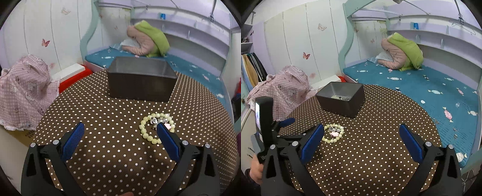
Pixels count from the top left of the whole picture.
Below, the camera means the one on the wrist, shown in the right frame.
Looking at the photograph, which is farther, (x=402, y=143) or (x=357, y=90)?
(x=357, y=90)

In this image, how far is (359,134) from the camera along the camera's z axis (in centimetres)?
22.7

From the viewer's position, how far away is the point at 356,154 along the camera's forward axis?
18.3cm

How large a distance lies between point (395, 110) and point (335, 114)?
0.193 meters

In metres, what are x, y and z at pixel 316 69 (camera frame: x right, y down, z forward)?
(-0.743, -0.472, 1.341)

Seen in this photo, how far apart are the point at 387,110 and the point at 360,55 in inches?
61.20

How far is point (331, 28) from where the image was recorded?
1125 mm

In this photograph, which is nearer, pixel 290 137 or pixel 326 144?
pixel 290 137

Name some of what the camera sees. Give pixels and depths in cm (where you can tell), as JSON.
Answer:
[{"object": "box", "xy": [341, 96], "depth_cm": 37.6}, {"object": "bracelet", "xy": [333, 133]}, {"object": "teal mattress", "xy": [421, 84], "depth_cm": 84.7}]

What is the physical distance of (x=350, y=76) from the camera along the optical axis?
1.299m

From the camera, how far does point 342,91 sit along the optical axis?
0.357 metres

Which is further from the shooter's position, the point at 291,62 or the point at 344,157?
the point at 291,62

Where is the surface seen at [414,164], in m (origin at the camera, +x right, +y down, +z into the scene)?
(0.110, 0.137, 0.132)

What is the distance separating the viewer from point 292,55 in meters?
1.023

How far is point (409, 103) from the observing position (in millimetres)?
282

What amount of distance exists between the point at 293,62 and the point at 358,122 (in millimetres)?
1475

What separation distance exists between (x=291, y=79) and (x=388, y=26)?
2.005 meters

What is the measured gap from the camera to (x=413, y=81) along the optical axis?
2.998ft
